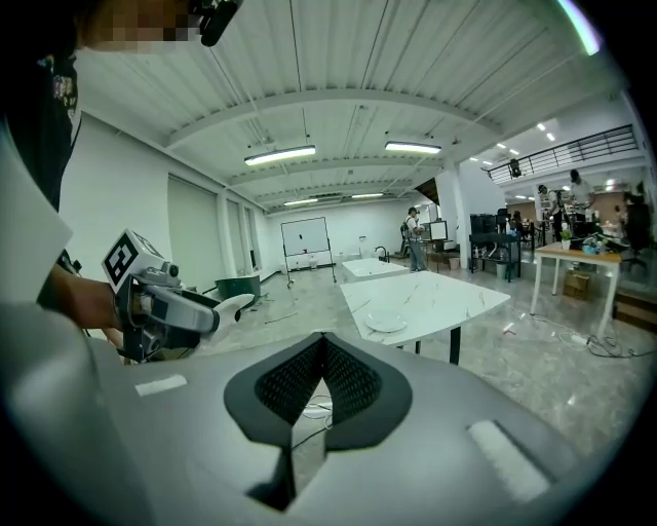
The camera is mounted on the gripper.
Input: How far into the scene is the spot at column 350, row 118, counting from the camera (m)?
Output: 1.96 meters.
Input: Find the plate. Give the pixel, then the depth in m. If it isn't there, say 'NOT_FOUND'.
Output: column 386, row 321, 0.54 meters
